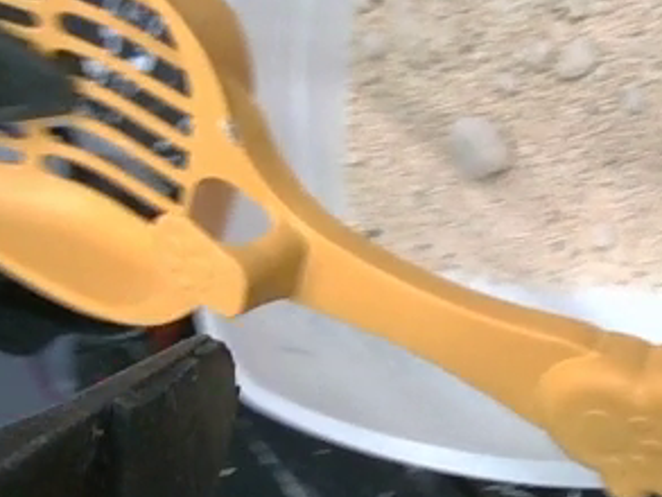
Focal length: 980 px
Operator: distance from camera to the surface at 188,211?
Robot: 24 cm
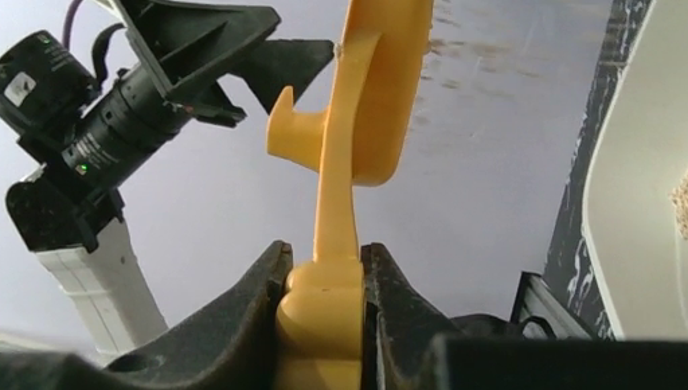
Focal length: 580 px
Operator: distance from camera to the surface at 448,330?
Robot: 9 cm
